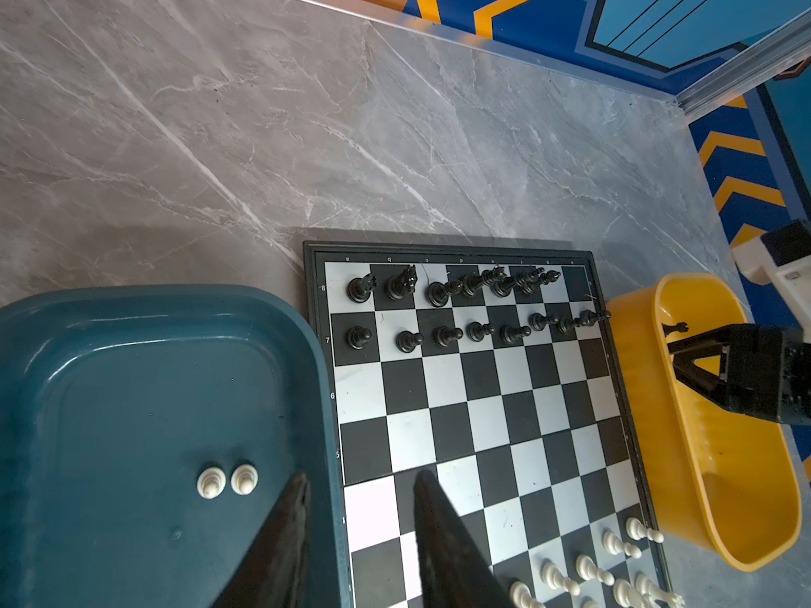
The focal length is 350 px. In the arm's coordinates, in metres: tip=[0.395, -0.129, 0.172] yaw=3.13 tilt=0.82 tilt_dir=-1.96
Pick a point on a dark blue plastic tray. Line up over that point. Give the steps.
Dark blue plastic tray: pixel (75, 410)
Spot straight below the gripper: (274, 440)
Error right in the image ≈ -0.112 m
Error up in the image ≈ 0.020 m
Image right, in the arm's axes = (cos(yaw), sin(yaw)) = (cos(3.13), sin(3.13)) = (-1.000, 0.012)
Image up, in the arm's axes = (-sin(yaw), cos(yaw)) = (-0.012, -1.000)
Move = error right × image right + error up × image up = -0.112 × (-1.000, 0.012) + 0.020 × (-0.012, -1.000) = (0.112, -0.021) m
New position = tip + move = (0.395, -0.129) + (0.112, -0.021) = (0.507, -0.150) m
Length of the move = √(0.112² + (-0.021)²) = 0.114 m
Lined up already (within 0.02 m)? 0.114 ≥ 0.02, so no
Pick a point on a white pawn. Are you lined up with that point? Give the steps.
White pawn: pixel (637, 529)
Spot straight below the gripper: (274, 440)
Error right in the image ≈ 0.315 m
Error up in the image ≈ -0.079 m
Image right, in the arm's axes = (cos(yaw), sin(yaw)) = (cos(3.13), sin(3.13)) = (-1.000, 0.012)
Image up, in the arm's axes = (-sin(yaw), cos(yaw)) = (-0.012, -1.000)
Move = error right × image right + error up × image up = 0.315 × (-1.000, 0.012) + (-0.079) × (-0.012, -1.000) = (-0.314, 0.083) m
New position = tip + move = (0.395, -0.129) + (-0.314, 0.083) = (0.081, -0.046) m
Length of the move = √((-0.314)² + 0.083²) = 0.325 m
Lined up (within 0.02 m)? 0.325 ≥ 0.02, so no
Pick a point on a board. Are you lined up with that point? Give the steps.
Board: pixel (514, 418)
Spot straight below the gripper: (274, 440)
Error right in the image ≈ 0.193 m
Error up in the image ≈ 0.009 m
Image right, in the arm's axes = (cos(yaw), sin(yaw)) = (cos(3.13), sin(3.13)) = (-1.000, 0.012)
Image up, in the arm's axes = (-sin(yaw), cos(yaw)) = (-0.012, -1.000)
Move = error right × image right + error up × image up = 0.193 × (-1.000, 0.012) + 0.009 × (-0.012, -1.000) = (-0.193, -0.007) m
New position = tip + move = (0.395, -0.129) + (-0.193, -0.007) = (0.202, -0.136) m
Length of the move = √((-0.193)² + (-0.007)²) = 0.193 m
Lined up (within 0.02 m)? 0.193 ≥ 0.02, so no
